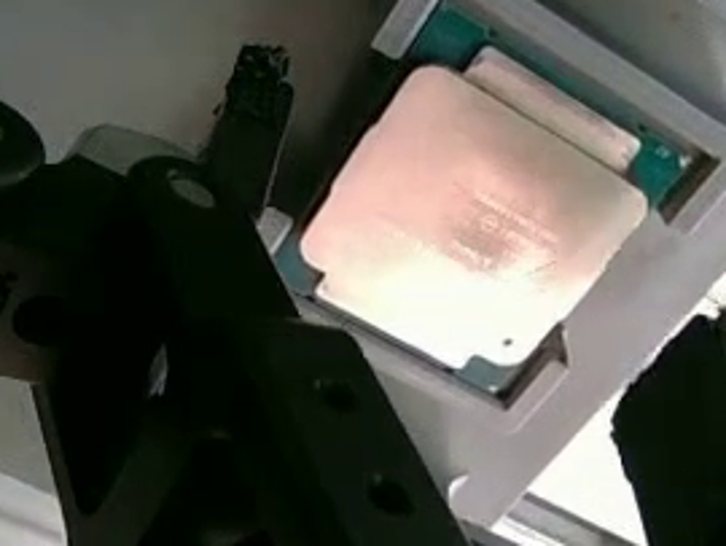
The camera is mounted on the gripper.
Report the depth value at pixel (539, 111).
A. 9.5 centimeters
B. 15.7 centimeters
B
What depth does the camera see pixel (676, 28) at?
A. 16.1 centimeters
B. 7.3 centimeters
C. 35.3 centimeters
A
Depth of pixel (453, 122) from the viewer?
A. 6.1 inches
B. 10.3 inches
A
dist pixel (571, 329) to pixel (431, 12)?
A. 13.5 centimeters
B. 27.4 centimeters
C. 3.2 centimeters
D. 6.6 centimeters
D
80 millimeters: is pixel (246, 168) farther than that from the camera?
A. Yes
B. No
A
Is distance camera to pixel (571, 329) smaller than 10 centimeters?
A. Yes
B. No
B
